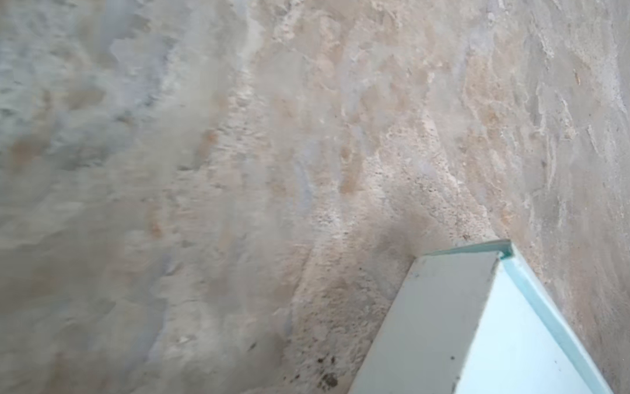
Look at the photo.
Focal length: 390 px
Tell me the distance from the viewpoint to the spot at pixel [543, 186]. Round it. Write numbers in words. twenty-two centimetres
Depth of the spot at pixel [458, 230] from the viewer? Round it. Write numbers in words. seventeen centimetres
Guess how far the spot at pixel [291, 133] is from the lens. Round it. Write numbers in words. thirteen centimetres
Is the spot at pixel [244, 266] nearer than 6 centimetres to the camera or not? no
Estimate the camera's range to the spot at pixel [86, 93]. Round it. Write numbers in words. eleven centimetres
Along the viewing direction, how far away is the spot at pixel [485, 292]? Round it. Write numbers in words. twelve centimetres
